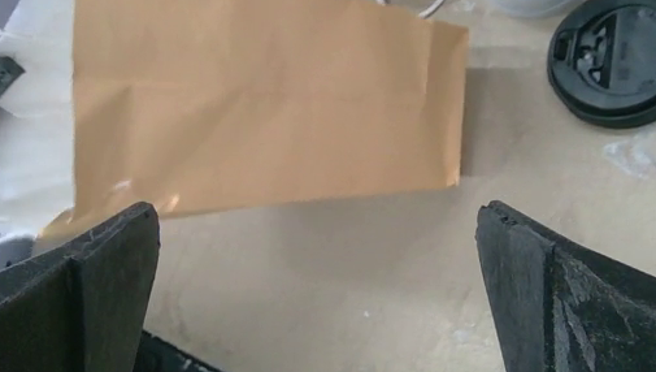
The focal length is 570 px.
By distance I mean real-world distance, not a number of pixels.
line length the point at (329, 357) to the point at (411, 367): 78 mm
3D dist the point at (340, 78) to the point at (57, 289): 251 mm
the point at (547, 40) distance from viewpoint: 400 mm
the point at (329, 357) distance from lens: 480 mm
